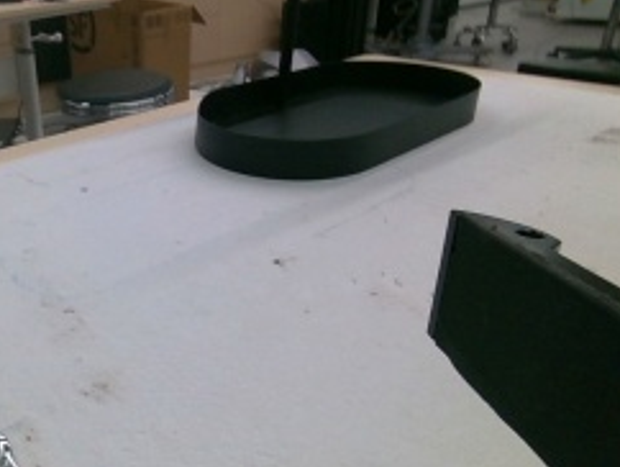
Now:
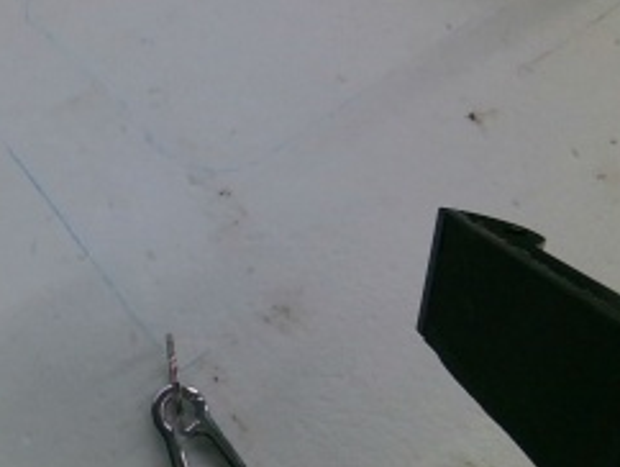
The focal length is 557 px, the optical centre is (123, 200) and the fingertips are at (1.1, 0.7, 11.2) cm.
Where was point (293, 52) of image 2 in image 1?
[143, 228]
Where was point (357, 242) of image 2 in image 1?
[174, 339]
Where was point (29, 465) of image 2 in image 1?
out of view
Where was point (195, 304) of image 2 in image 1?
[24, 384]
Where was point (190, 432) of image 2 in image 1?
out of view
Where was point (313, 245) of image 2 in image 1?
[137, 342]
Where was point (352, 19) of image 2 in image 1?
[192, 210]
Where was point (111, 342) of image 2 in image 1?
out of view
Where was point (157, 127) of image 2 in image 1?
[24, 272]
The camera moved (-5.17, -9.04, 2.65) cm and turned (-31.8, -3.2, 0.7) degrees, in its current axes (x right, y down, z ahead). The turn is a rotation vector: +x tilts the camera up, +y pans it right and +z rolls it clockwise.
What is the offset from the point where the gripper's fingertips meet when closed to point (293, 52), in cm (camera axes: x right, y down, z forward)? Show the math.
Match in image 1: (143, 228)
Lens distortion: small
Without the rotation = (143, 228) rotated by (31.8, 3.2, -0.7) degrees = (178, -109)
Shift in y = -109 - 52 = -161 px
Pixels from centre = -109 - 200 = -309 px
Depth = (focal length * move down - pixels from centre * move ahead) / shift = (557 * (-9.04) - (-309) * 2.65) / (-161) = (-5035.28 - (-818.85)) / (-161) = -4216.43 / (-161) = 26.2 cm
Right of the camera = (x - centre x) * depth / focal length = (293 - 123) * 26.2 / 557 = 8.0 cm
Down from the camera = (y - centre y) * depth / focal length = (52 - 200) * 26.2 / 557 = -7.0 cm
From the fingertips = (right, down, depth) - fingertips = (8.0, -7.0, 26.2) - (1.1, 0.7, 11.2) = (6.9, -7.7, 15.0) cm
Would the fingertips close on that exact spot? no
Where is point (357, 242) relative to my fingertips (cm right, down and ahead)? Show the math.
Match in image 1: (174, 339)
Lens distortion: small
Without the rotation = (174, 339) rotated by (31.8, 3.2, -0.7) degrees = (207, 20)
Shift in y = 20 - 242 = -222 px
Pixels from centre = 20 - 200 = -180 px
Depth = (focal length * move down - pixels from centre * move ahead) / shift = (557 * (-9.04) - (-180) * 2.65) / (-222) = (-5035.28 - (-477)) / (-222) = -4558.28 / (-222) = 20.5 cm
Right of the camera = (x - centre x) * depth / focal length = (357 - 123) * 20.5 / 557 = 8.6 cm
Down from the camera = (y - centre y) * depth / focal length = (242 - 200) * 20.5 / 557 = 1.5 cm
From the fingertips = (right, down, depth) - fingertips = (8.6, 1.5, 20.5) - (1.1, 0.7, 11.2) = (7.5, 0.8, 9.3) cm
Would the fingertips close on that exact spot? no
